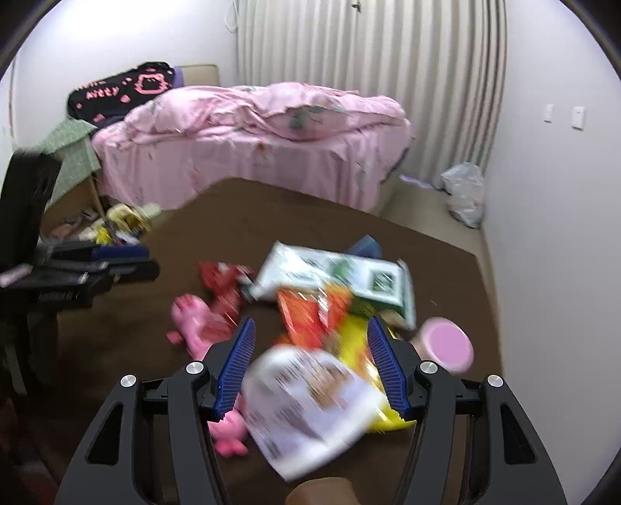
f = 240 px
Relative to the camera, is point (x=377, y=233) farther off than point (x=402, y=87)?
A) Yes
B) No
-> B)
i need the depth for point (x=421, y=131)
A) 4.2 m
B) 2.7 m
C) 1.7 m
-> C)
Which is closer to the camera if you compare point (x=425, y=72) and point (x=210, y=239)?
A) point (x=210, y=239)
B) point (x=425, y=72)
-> A)
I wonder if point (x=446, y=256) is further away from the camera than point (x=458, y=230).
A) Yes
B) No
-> B)
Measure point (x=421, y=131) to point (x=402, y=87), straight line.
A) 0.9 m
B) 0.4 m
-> B)
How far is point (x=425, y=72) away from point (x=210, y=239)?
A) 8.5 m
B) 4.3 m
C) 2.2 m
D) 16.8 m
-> C)
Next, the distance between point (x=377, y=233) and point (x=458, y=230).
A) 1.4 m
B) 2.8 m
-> A)
